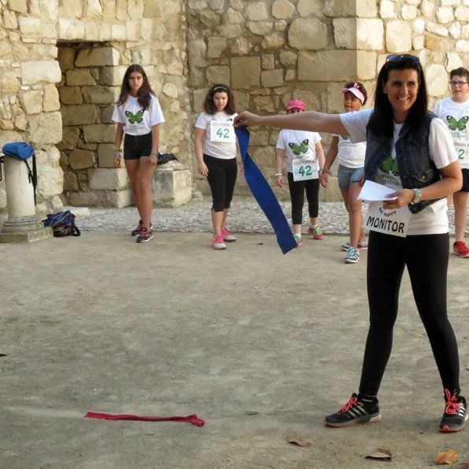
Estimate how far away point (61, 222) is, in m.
8.742
